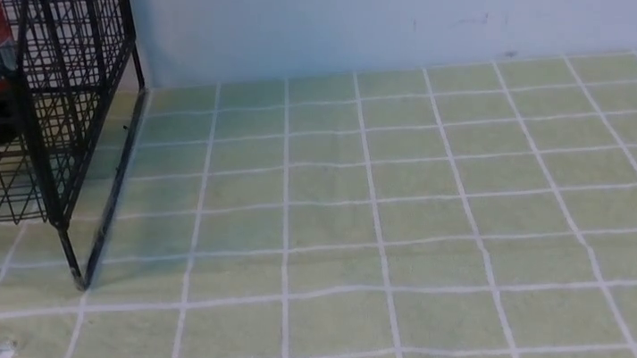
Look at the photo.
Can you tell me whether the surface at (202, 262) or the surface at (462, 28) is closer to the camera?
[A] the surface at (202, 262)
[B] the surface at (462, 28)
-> A
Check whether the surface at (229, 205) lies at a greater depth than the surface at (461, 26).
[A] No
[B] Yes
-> A
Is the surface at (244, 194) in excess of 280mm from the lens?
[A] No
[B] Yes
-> B
